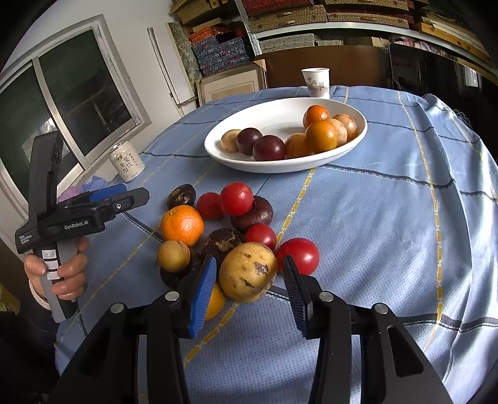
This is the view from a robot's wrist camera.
If the image is cropped to the columns between its right edge and the beige drink can at (126, 164)'s center, is the paper cup at (316, 81)'s center inside the crop?
Answer:
Yes.
If your gaze crosses the photo side to side and lands on the spotted yellow fruit at (247, 272) later than the beige drink can at (126, 164), which edge is it heading toward, right or left?
Answer:
Right.
